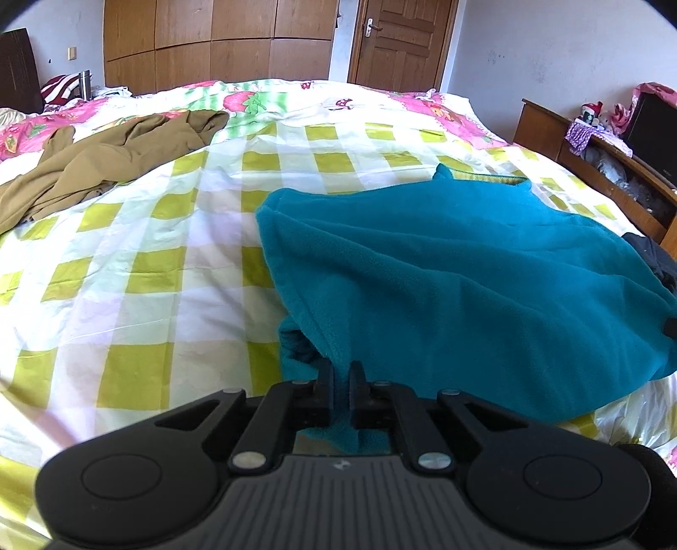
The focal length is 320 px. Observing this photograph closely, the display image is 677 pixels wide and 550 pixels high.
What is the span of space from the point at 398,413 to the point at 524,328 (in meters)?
0.15

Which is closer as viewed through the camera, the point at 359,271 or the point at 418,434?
the point at 418,434

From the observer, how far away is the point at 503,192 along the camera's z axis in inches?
12.67

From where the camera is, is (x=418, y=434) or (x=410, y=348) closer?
(x=418, y=434)

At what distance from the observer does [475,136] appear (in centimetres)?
64.0

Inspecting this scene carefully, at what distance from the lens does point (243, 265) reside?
279 mm

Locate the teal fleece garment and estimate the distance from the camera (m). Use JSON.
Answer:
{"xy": [465, 288], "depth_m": 0.200}

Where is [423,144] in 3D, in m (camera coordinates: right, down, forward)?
(0.154, -0.285, 0.532)

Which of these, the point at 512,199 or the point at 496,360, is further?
the point at 512,199

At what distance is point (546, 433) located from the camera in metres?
0.06

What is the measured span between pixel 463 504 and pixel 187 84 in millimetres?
2463

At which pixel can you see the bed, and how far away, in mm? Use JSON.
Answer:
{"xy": [126, 262], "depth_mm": 257}

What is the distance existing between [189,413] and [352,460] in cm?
4.8

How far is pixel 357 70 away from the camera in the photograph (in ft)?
7.41

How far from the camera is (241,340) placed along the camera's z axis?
224 millimetres

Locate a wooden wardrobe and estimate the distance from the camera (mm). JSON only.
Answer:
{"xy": [211, 42], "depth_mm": 1474}

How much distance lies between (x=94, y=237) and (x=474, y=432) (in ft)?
1.29

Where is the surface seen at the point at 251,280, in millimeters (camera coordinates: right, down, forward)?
(-79, -13, 269)

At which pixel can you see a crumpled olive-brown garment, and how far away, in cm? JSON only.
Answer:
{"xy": [105, 169], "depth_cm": 33.6}

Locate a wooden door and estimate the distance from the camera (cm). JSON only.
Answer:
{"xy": [402, 38], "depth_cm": 206.7}

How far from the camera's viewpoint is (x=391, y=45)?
211.3cm

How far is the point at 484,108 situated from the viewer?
206.3 centimetres
